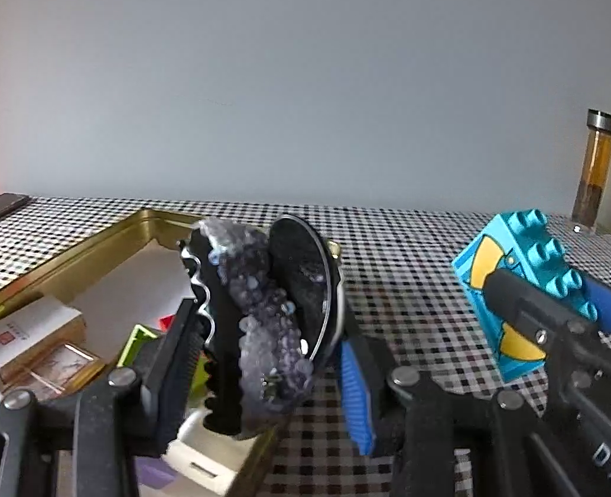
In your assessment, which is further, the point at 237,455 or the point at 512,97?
the point at 512,97

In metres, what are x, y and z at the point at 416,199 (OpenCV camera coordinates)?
(0.171, -0.072, 0.531)

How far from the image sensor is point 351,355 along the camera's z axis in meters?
0.092

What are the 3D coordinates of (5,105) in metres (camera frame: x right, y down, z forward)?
(-0.489, -0.227, 0.404)

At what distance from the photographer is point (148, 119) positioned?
449 mm

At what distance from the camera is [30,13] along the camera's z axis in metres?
0.345

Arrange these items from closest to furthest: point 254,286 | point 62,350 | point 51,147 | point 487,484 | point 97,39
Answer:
1. point 487,484
2. point 254,286
3. point 62,350
4. point 97,39
5. point 51,147

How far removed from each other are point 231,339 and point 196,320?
1.5 cm

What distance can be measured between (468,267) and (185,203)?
415mm

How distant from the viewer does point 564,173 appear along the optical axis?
53.4 centimetres

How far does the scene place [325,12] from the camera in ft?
1.321

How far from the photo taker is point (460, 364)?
24.1 cm

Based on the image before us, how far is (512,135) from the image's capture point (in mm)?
496

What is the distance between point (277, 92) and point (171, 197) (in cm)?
21.8

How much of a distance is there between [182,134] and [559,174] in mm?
646

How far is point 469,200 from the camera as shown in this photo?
1.773 feet

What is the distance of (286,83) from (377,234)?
9.02 inches

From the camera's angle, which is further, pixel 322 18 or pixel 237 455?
pixel 322 18

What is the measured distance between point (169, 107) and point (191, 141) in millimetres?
58

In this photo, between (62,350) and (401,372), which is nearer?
(401,372)

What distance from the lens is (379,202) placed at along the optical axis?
52.9 centimetres

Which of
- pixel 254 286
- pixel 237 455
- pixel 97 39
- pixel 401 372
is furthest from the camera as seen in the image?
pixel 97 39

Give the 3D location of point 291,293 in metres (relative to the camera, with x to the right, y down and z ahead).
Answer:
(-0.004, 0.013, 0.106)
